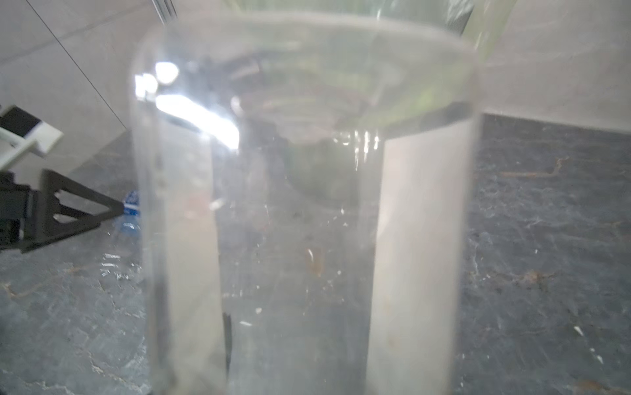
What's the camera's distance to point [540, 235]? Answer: The depth is 0.305 m.
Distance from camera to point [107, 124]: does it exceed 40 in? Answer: no
